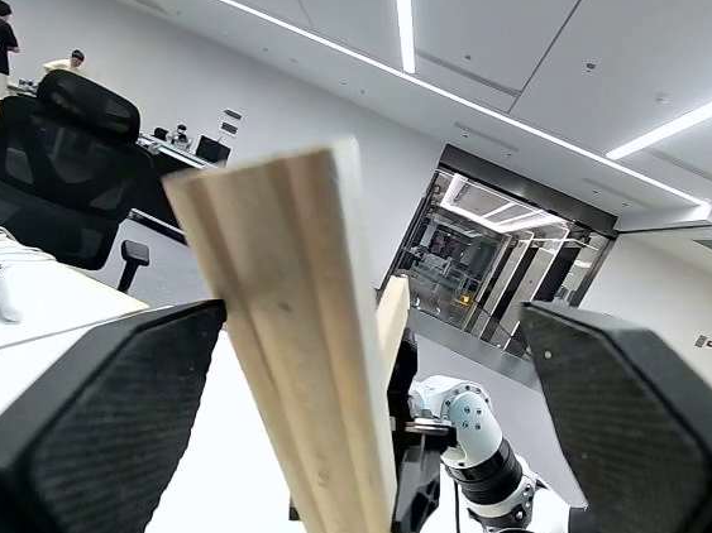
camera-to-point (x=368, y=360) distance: 10.2cm
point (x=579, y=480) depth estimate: 6.7cm
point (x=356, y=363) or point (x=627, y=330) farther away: point (x=356, y=363)
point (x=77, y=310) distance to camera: 67.0cm
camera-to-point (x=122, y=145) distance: 153.4cm
